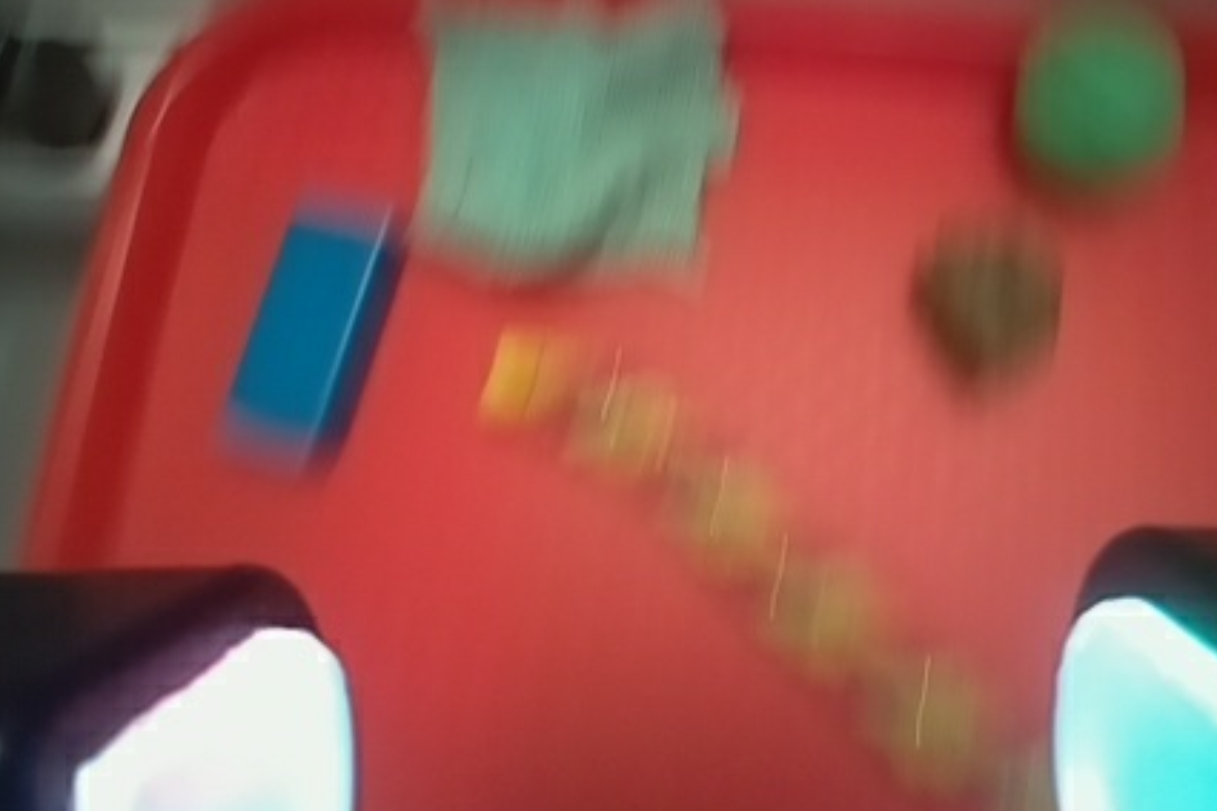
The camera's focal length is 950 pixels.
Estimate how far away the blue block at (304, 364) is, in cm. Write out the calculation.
True size ≈ 7.1 cm
Edges: (275, 453), (352, 219)
Size in the image = √((352 - 275)² + (453 - 219)²) = 246 px
Distance from the camera = focal length × true size / size in the image = 950 × 7.1 / 246 = 27.4 cm
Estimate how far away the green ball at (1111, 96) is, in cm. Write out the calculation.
True size ≈ 4.4 cm
Edges: (1018, 89), (1181, 102)
Size in the image = √((1181 - 1018)² + (102 - 89)²) = 164 px
Distance from the camera = focal length × true size / size in the image = 950 × 4.4 / 164 = 25.5 cm
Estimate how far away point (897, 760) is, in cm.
24.2
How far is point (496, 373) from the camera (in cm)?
27.3
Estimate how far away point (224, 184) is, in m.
0.294
